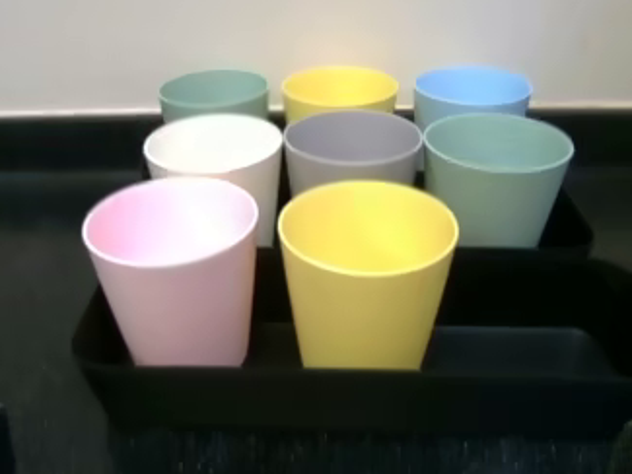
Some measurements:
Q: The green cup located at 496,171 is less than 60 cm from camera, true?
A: yep
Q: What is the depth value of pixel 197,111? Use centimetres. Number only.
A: 39.3
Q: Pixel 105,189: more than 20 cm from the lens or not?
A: yep
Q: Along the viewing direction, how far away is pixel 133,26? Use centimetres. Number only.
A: 46.2
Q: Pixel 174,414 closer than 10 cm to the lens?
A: nope
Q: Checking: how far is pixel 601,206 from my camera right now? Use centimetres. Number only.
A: 44.8
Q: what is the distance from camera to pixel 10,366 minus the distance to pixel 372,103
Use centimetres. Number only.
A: -8.8
